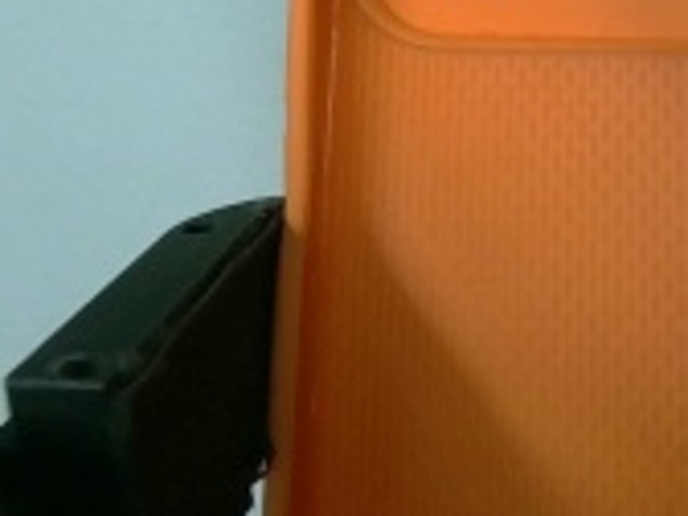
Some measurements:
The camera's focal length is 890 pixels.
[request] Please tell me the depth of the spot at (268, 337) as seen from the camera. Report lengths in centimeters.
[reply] 8.7 cm
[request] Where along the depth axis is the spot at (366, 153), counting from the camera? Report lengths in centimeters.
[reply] 9.1 cm
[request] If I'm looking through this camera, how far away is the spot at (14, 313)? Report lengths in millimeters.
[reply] 174 mm
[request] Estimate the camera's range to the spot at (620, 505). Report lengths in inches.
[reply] 3.2 in
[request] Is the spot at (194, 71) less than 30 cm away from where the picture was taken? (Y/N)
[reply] Y
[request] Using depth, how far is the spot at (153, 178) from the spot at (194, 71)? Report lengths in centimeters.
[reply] 2.1 cm
